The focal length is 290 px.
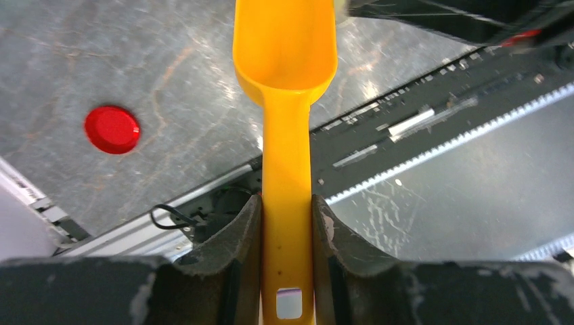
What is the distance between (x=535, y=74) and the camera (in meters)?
0.42

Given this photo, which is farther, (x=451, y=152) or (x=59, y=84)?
(x=451, y=152)

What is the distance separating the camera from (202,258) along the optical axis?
0.07 meters

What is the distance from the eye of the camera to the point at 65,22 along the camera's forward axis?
31.8 centimetres

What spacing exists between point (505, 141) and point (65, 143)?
0.65 meters

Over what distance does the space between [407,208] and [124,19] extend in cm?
49.3

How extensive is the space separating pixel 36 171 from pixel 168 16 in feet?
0.91

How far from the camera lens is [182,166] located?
41.7 centimetres

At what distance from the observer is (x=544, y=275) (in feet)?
0.11

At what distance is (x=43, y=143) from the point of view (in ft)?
1.24

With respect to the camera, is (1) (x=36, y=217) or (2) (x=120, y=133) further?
(1) (x=36, y=217)

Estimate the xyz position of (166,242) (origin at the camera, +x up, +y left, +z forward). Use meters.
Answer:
(-0.128, 0.203, 0.474)

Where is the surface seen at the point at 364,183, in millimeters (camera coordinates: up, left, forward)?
(-32, -117, 470)

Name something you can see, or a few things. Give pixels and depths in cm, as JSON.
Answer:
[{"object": "orange scoop", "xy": [285, 55], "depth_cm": 14.0}]

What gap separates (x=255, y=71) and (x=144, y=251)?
0.45 metres

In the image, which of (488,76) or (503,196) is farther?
(503,196)

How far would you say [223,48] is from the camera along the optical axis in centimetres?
35.3

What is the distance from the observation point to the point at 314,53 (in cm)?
14.1
